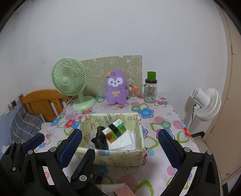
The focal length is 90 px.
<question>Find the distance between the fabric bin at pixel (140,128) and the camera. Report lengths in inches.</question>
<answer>Approximately 10.0 inches.</answer>
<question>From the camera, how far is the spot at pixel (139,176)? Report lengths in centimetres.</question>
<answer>Maybe 20.2 centimetres.</answer>
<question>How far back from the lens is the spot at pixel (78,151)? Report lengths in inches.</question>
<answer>Approximately 7.7 inches.</answer>
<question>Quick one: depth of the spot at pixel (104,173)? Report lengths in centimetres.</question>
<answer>Maybe 21.9 centimetres.</answer>
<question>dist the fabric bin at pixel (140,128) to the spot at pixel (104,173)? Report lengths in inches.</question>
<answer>Best guess: 7.0 inches.</answer>
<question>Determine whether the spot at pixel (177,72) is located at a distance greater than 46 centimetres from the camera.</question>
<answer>Yes.</answer>
